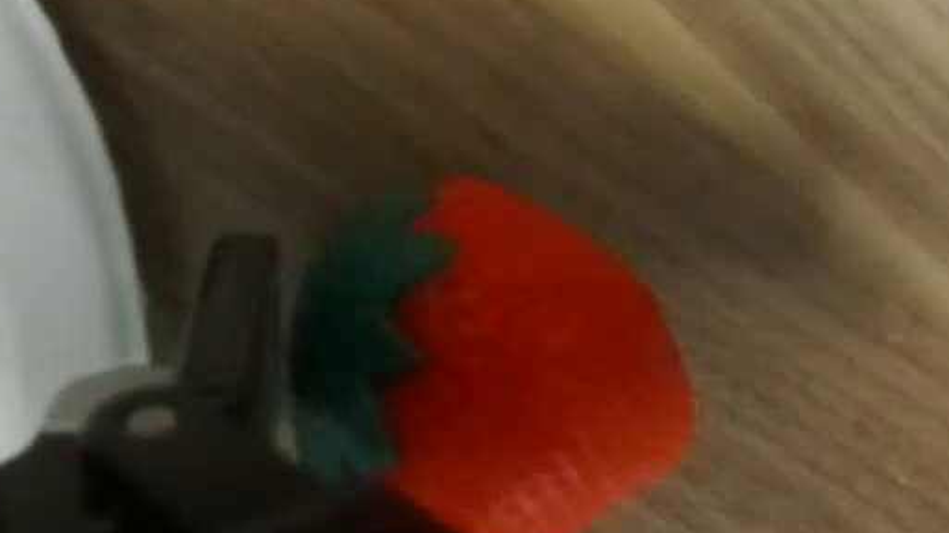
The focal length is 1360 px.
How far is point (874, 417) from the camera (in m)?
0.198
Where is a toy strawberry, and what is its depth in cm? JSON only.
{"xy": [487, 361], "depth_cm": 15.1}
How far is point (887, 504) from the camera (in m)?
0.203
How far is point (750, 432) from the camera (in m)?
0.198
